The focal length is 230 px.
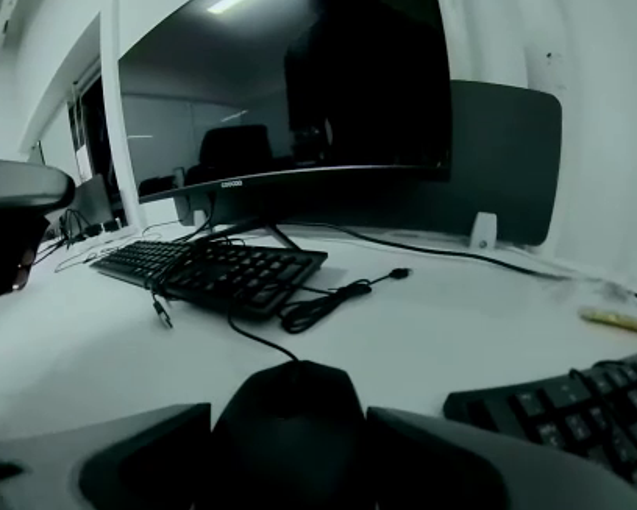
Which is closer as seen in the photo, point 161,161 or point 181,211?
point 161,161

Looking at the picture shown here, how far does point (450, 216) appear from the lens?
374 millimetres

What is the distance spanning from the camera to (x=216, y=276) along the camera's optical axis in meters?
0.23

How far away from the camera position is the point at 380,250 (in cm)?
34.6

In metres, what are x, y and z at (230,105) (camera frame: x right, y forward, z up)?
(-0.130, 0.332, 0.237)

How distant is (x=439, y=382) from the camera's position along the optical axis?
0.415 feet

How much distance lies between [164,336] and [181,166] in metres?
0.36

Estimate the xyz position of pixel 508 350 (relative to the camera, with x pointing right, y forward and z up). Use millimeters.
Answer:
(146, 146, -66)

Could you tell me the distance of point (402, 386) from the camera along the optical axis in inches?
5.01

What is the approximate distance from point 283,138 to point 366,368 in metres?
0.31

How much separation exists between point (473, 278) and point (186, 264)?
35.0 centimetres

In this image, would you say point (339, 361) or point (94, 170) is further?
point (94, 170)

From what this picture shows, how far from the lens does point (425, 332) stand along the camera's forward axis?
6.82 inches

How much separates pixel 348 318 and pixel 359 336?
23 mm

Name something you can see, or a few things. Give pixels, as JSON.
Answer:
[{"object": "computer mouse", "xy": [280, 498]}]

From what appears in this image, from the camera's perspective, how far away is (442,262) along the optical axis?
29.9 centimetres

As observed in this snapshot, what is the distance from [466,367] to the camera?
0.14 metres
